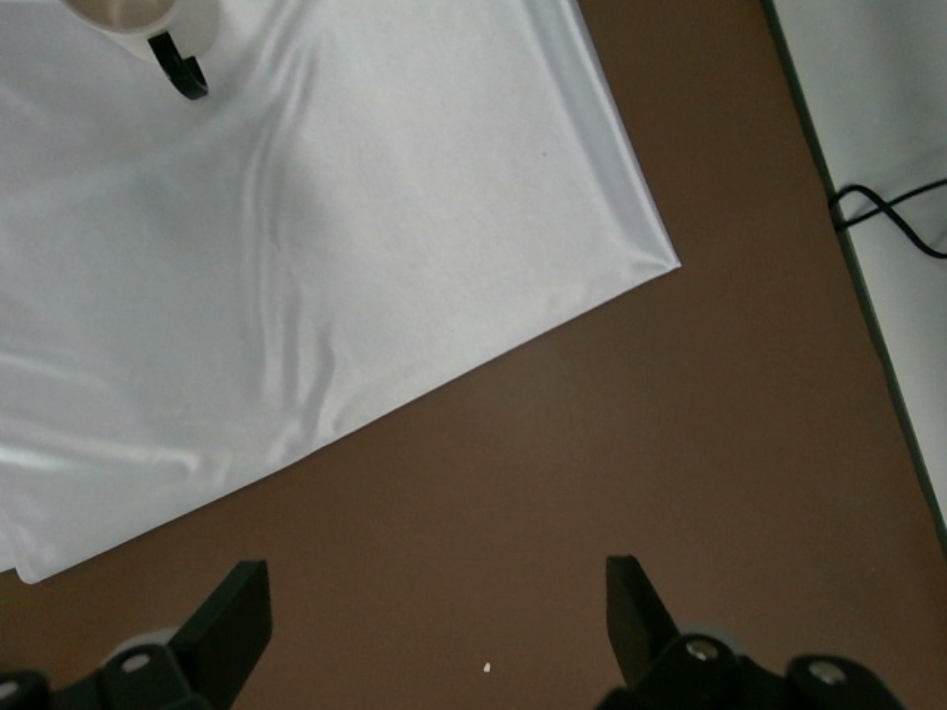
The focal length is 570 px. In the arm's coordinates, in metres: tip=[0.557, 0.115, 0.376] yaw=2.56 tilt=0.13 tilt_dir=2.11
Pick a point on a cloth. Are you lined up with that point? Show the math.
Cloth: at (403, 188)
Going straight down, the gripper lands at: (411, 351)
Gap right in the picture ≈ -0.003 m
Gap up in the picture ≈ 0.148 m
Picture right, in the arm's axes = (cos(yaw), sin(yaw)) = (cos(2.56), sin(2.56)) = (-0.836, 0.549)
Picture up, in the arm's axes = (-sin(yaw), cos(yaw)) = (-0.549, -0.836)
Move = gap right × picture right + gap up × picture up = -0.003 × (-0.836, 0.549) + 0.148 × (-0.549, -0.836) = (-0.079, -0.125) m
Target = tip + move = (0.557, 0.115) + (-0.079, -0.125) = (0.478, -0.010) m
Length of the move = √((-0.079)² + (-0.125)²) = 0.148 m
Lined up (within 0.02 m)? 0.148 ≥ 0.02, so no
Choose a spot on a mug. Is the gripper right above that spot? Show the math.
Mug: at (150, 37)
Going straight down, the gripper lands at: (411, 351)
Gap right in the picture ≈ -0.175 m
Gap up in the picture ≈ 0.241 m
Picture right, in the arm's axes = (cos(yaw), sin(yaw)) = (cos(2.56), sin(2.56)) = (-0.836, 0.549)
Picture up, in the arm's axes = (-sin(yaw), cos(yaw)) = (-0.549, -0.836)
Move = gap right × picture right + gap up × picture up = -0.175 × (-0.836, 0.549) + 0.241 × (-0.549, -0.836) = (0.014, -0.298) m
Target = tip + move = (0.557, 0.115) + (0.014, -0.298) = (0.571, -0.183) m
Length of the move = √(0.014² + (-0.298)²) = 0.298 m
Lined up (within 0.02 m)? 0.298 ≥ 0.02, so no
